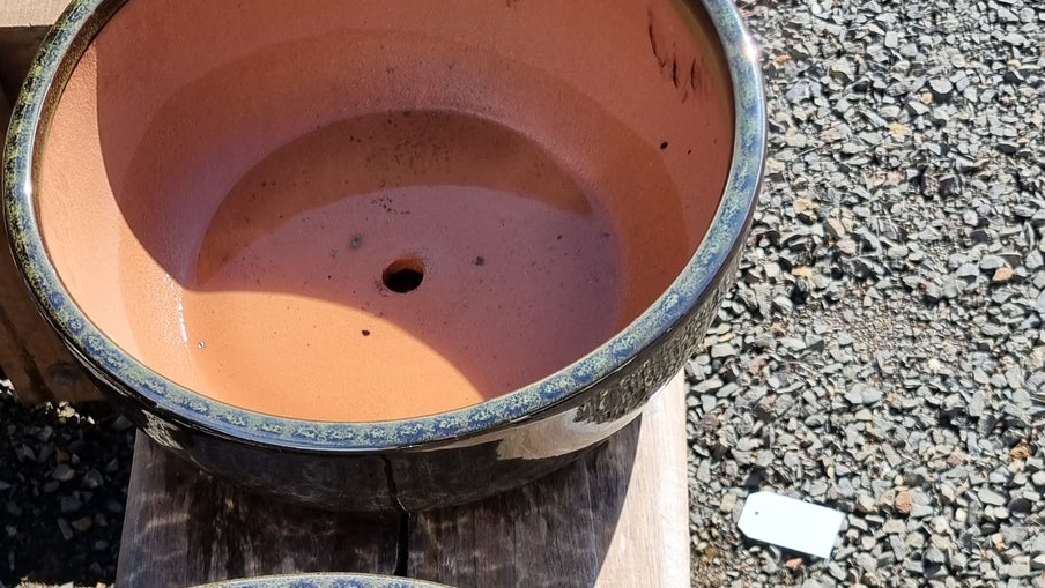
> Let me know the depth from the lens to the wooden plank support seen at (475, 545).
102.4 centimeters from the camera.
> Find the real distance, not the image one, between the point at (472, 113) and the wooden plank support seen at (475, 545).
Just about 27.3 centimeters.
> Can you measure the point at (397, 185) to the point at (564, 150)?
Estimated: 10.1 centimeters.
